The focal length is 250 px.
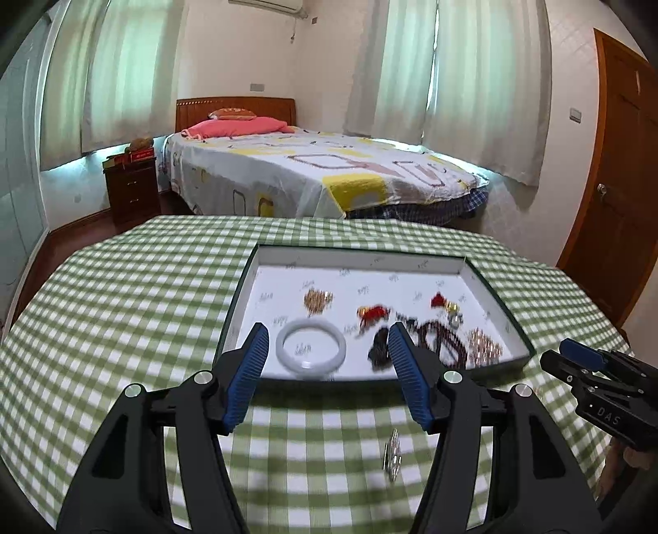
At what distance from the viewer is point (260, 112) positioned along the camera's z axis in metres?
2.278

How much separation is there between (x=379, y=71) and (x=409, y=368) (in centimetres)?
224.2

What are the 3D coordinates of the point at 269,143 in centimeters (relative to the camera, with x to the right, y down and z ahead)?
(-32.2, -64.9, 121.5)

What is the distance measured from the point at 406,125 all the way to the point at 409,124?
0.106ft

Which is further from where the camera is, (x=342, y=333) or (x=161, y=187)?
(x=161, y=187)

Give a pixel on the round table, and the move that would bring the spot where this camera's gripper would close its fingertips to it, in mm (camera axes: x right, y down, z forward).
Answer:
(123,288), offset (-296, -2, 145)

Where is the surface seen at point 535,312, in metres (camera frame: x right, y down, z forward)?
(0.349, 0.080, 0.319)

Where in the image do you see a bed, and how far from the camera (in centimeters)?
[321, 177], 57.9 centimeters

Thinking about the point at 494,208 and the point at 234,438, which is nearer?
the point at 234,438

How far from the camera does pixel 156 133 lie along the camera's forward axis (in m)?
1.588

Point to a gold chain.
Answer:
[317,300]

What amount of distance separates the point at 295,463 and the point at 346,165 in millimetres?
756

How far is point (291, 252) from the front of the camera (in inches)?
13.97

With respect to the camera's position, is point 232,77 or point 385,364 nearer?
point 385,364

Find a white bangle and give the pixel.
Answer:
(311,349)

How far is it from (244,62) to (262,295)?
2.771 metres

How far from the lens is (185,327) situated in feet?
0.800

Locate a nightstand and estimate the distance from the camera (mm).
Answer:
(132, 189), 1468 mm

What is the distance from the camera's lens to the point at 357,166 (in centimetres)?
76.6

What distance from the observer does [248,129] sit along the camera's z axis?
1.793 metres

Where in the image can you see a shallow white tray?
(362, 257)

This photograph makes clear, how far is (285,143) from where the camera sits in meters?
1.236

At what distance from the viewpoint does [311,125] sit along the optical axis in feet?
8.097
